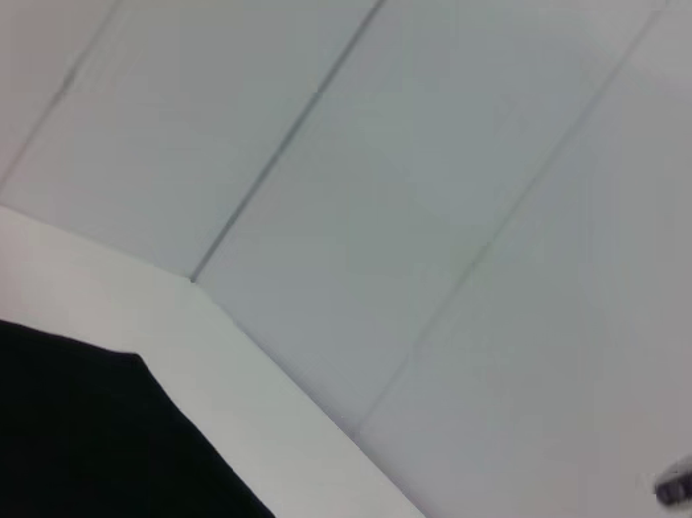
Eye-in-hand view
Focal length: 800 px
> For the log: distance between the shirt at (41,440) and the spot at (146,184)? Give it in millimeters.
It's about 609 millimeters.
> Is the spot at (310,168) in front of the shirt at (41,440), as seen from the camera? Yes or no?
No
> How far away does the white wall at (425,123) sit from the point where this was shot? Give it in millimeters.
It's 1163 millimeters away.
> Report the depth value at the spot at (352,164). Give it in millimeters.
Somewhere near 1210 millimeters.
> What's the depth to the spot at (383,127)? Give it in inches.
About 47.1 inches.
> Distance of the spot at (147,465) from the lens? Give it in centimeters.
That's 65.3 centimeters.
